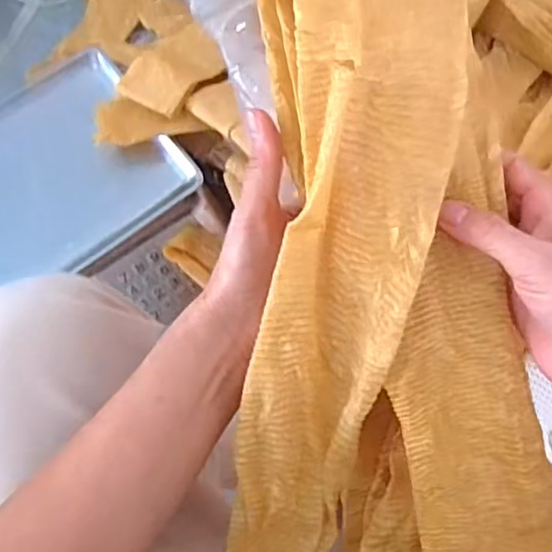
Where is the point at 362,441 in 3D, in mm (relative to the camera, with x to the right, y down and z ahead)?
(49, 91, 354)

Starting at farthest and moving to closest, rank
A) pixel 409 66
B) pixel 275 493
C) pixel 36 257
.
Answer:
pixel 36 257
pixel 275 493
pixel 409 66

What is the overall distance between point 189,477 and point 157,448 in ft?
0.08

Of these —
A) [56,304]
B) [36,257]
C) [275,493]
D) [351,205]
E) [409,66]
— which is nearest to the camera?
[409,66]

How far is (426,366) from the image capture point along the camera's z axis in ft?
1.04

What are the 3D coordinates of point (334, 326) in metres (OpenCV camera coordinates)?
(0.030, 0.025, 0.324)

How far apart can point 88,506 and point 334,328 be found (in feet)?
0.45

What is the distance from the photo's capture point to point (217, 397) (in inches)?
13.06

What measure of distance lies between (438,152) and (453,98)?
25 mm

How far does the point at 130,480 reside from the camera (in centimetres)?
30.7

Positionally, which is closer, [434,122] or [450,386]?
[434,122]

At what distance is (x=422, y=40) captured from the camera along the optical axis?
0.868 ft

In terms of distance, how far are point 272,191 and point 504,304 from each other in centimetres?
13.2

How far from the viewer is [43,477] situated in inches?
12.03

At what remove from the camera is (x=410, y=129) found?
0.28 meters

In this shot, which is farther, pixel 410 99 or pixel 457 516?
pixel 457 516

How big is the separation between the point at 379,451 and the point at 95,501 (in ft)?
0.48

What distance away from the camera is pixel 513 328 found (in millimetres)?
319

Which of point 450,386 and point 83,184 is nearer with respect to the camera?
point 450,386

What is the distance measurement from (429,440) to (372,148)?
142mm

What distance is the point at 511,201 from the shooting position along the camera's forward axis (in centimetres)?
32.5

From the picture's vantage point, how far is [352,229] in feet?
1.00

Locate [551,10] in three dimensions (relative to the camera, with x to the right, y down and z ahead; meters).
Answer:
(0.353, -0.340, 0.778)
